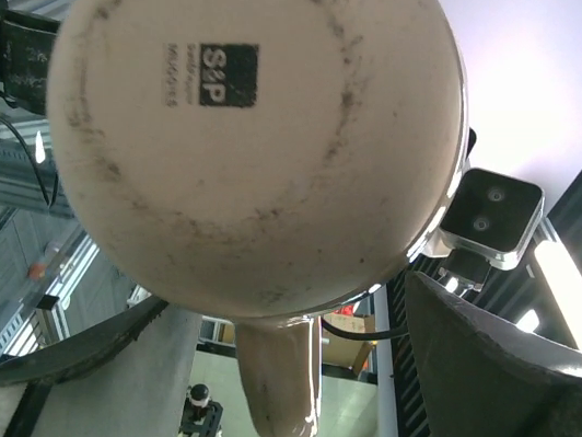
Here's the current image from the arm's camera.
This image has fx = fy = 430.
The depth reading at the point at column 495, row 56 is 67.1 centimeters.
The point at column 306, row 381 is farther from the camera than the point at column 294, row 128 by 2.9 centimeters.
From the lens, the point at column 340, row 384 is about 407.2 centimeters away.
